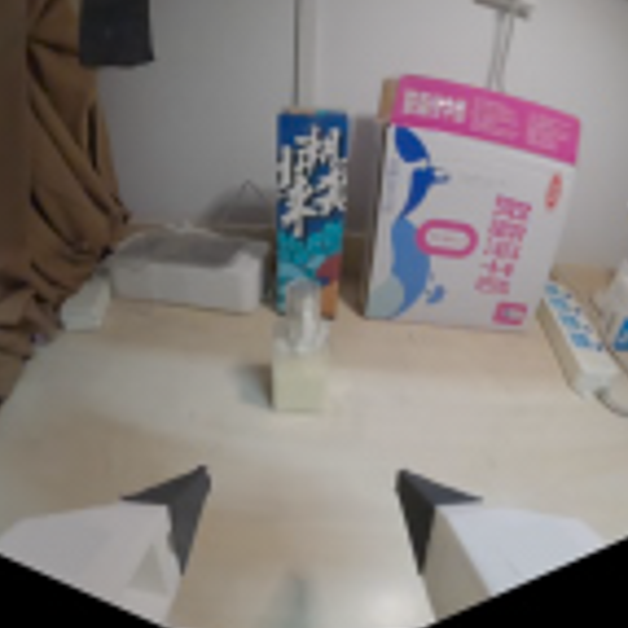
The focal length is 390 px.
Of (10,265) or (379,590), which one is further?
(10,265)

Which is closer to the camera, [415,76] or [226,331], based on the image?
[415,76]

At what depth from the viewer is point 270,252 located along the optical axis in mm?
476

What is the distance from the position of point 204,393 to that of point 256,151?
364mm

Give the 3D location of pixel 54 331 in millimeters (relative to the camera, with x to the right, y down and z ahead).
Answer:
(-309, 24, 385)

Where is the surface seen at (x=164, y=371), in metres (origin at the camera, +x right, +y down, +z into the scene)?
(-0.149, 0.059, 0.363)

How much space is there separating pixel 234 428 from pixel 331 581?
0.154m

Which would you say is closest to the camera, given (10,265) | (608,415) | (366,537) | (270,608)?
(270,608)

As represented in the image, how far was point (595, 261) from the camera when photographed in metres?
0.572

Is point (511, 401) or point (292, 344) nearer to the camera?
point (292, 344)

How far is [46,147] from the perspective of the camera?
28.8 cm

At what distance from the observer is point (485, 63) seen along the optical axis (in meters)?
0.422

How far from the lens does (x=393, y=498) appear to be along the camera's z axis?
0.262 m

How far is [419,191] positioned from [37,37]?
0.439 meters

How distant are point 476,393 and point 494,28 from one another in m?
0.502

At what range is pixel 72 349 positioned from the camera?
37.5 cm

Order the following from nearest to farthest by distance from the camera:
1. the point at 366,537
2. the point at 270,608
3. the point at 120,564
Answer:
the point at 120,564
the point at 270,608
the point at 366,537

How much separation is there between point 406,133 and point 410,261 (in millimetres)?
138

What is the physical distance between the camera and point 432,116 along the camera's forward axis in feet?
1.057

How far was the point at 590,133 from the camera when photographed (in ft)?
1.462

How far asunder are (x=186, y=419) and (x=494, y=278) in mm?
358

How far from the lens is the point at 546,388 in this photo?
364 mm

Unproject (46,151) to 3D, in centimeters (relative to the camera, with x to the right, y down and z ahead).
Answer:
(-26.8, -16.3, 29.0)
